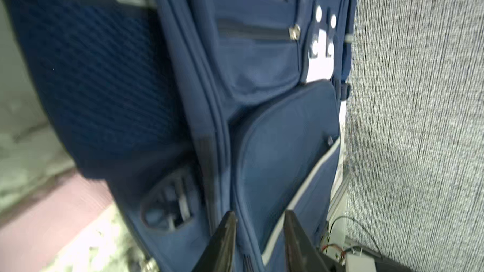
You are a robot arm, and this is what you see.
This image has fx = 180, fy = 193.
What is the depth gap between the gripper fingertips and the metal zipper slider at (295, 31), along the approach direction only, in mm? 100 millimetres
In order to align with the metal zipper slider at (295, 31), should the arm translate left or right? right
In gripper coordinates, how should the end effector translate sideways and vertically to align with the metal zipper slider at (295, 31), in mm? 34 millimetres to the right / 79 millimetres up
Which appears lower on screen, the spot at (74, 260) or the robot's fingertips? the spot at (74, 260)
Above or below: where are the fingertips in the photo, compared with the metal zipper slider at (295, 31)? below
